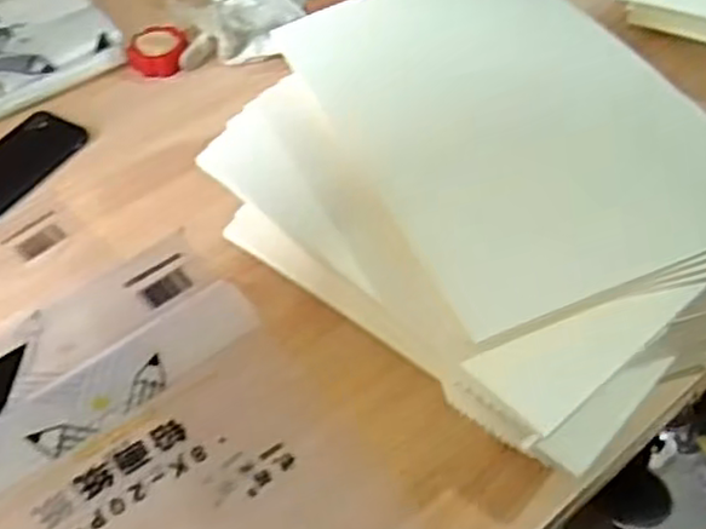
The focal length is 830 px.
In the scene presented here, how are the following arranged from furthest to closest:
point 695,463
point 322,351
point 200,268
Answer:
1. point 695,463
2. point 200,268
3. point 322,351

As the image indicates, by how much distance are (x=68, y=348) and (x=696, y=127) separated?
52.6cm

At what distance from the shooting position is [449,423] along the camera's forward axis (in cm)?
62.1

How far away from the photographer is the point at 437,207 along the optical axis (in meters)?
0.780

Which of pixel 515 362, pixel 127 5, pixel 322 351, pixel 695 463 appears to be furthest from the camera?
pixel 695 463

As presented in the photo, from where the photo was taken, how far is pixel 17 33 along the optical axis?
2.919ft

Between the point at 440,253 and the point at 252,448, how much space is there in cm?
27.2

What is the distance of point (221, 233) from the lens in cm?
74.9

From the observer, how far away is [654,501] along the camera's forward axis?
1424mm

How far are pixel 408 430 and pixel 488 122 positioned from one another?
0.288 metres

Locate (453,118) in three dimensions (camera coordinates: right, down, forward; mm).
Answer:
(91, -133, 751)

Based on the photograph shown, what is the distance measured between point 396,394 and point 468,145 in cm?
24.8

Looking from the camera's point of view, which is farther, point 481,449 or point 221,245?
point 221,245

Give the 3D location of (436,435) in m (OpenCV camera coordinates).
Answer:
(0.062, 0.127, 0.618)

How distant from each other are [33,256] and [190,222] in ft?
0.460

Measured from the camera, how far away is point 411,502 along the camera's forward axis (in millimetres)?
597

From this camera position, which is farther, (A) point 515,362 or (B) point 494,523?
(B) point 494,523

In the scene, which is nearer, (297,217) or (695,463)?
(297,217)

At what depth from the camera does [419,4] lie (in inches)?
29.33

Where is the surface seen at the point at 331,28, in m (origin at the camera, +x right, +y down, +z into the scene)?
(-0.019, -0.213, 0.749)

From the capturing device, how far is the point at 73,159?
0.820 meters

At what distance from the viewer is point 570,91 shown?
2.297 ft

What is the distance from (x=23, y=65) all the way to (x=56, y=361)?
352 millimetres
